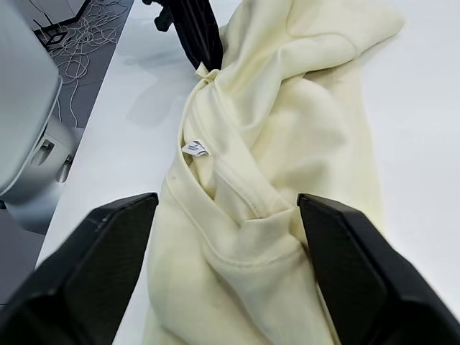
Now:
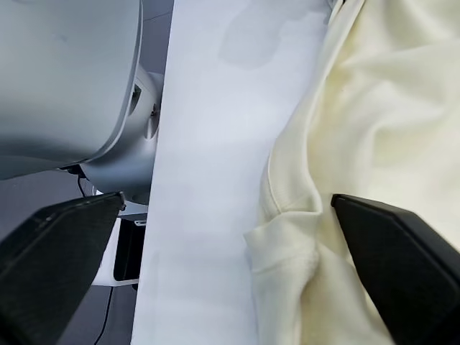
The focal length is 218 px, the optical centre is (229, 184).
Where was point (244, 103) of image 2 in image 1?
[135, 156]
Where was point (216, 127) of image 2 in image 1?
[111, 174]
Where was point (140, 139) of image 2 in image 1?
[51, 183]
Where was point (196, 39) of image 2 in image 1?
[114, 105]
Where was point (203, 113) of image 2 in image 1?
[104, 163]
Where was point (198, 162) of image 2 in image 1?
[91, 202]
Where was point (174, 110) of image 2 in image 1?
[84, 159]
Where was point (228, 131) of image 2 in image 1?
[118, 178]
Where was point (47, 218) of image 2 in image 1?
on the gripper
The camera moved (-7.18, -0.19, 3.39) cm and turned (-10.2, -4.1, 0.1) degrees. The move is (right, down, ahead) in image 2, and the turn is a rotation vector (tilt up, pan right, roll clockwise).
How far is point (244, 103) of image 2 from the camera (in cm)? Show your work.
Match in image 1: (135, 156)
Lens distortion: small
Without the rotation = (135, 156) rotated by (10.2, 4.1, -0.1) degrees = (150, 117)
Shift in x = 150 - 244 = -94 px
Pixels from centre = 150 - 229 = -79 px
Depth = (focal length * move right - pixels from centre * move ahead) / shift = (218 * (-7.18) - (-79) * 3.39) / (-94) = (-1565.24 - (-267.81)) / (-94) = -1297.43 / (-94) = 13.8 cm
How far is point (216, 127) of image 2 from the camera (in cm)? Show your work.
Match in image 1: (111, 174)
Lens distortion: small
Without the rotation = (111, 174) rotated by (10.2, 4.1, -0.1) degrees = (128, 136)
Shift in x = 128 - 216 = -88 px
Pixels from centre = 128 - 229 = -101 px
Depth = (focal length * move right - pixels from centre * move ahead) / shift = (218 * (-7.18) - (-101) * 3.39) / (-88) = (-1565.24 - (-342.39)) / (-88) = -1222.85 / (-88) = 13.9 cm
